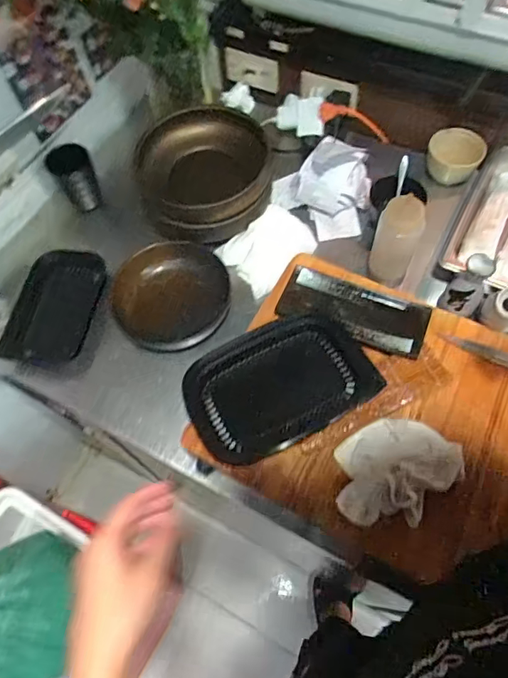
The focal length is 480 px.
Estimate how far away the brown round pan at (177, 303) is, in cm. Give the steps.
Edges: (110, 296), (230, 296)
Actual span: about 20.5 cm
Apparent span = 230 - 110 = 120 px
Depth = focal length * actual span / apparent span = 480 * 20.5 / 120 = 82.0 cm
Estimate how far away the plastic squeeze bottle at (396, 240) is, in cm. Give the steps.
Edges: (413, 195), (377, 282)
Actual span: about 14.8 cm
Apparent span = sqrt((413 - 377)^2 + (282 - 195)^2) = 94 px
Depth = focal length * actual span / apparent span = 480 * 14.8 / 94 = 75.6 cm
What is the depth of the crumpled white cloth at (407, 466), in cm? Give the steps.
Edges: (335, 459), (464, 459)
Actual span: about 16.8 cm
Apparent span = 464 - 335 = 129 px
Depth = focal length * actual span / apparent span = 480 * 16.8 / 129 = 62.5 cm
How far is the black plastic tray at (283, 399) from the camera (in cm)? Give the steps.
Edges: (195, 429), (359, 343)
Actual span: about 26.6 cm
Apparent span = sqrt((359 - 195)^2 + (429 - 343)^2) = 185 px
Depth = focal length * actual span / apparent span = 480 * 26.6 / 185 = 69.0 cm
